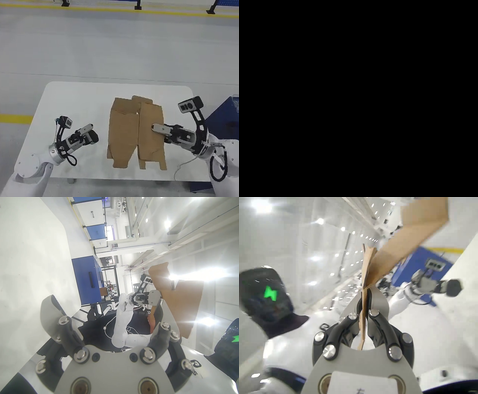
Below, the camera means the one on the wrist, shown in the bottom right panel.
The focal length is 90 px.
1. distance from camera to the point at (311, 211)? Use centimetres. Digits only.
305.2
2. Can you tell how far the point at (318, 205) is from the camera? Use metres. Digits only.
3.129
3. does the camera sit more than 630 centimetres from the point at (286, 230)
no
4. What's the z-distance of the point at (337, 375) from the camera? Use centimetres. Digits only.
4.6
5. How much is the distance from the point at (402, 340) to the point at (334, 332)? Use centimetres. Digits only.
5.3
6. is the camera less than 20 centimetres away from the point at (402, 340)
yes
